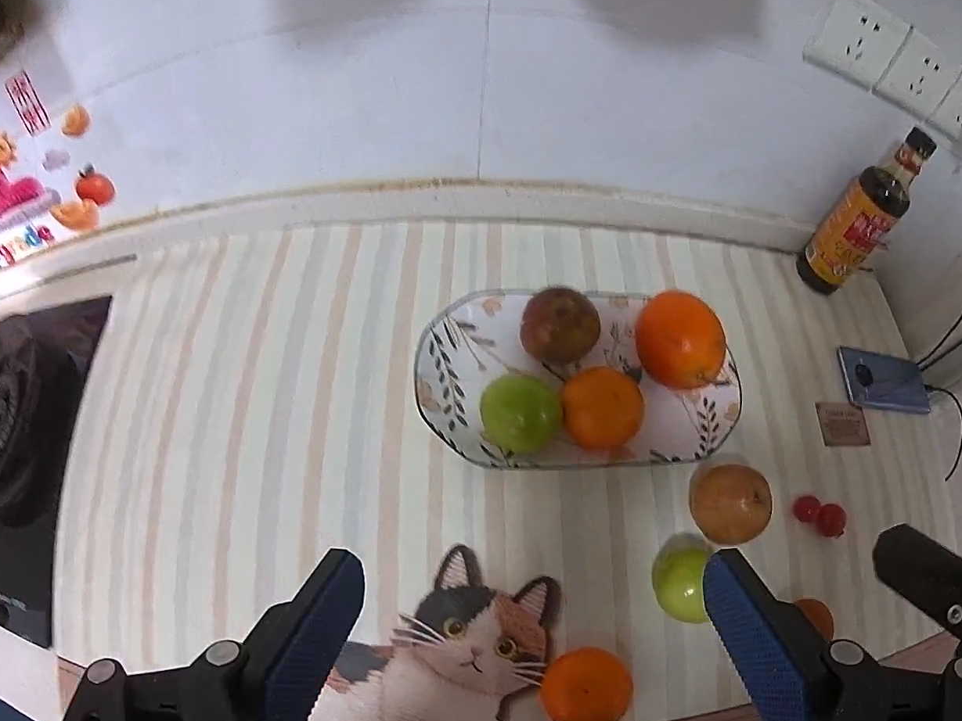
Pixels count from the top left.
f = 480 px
Q1. Which of the phone or the sauce bottle at pixel (858, 226) sits with a smaller gap to the image's lower border?
A1. The phone.

Q2. Reading the photo row by row from the bottom, which of the sauce bottle at pixel (858, 226) or the phone would you reach first?
A2. The phone.

Q3. If this photo were mirrored left-to-right, would the reddish apple at pixel (560, 326) then appear to the left of the sauce bottle at pixel (858, 226)?
A3. No.

Q4. If the camera pans right, will the sauce bottle at pixel (858, 226) drift toward the middle of the frame?
A4. Yes.

Q5. Would a coin placed midway between the green apple at pixel (521, 411) and the phone be on the left of the phone in the photo?
A5. Yes.

Q6. If this photo were mirrored left-to-right, would the green apple at pixel (521, 411) appear on the left or right of the phone?
A6. Right.

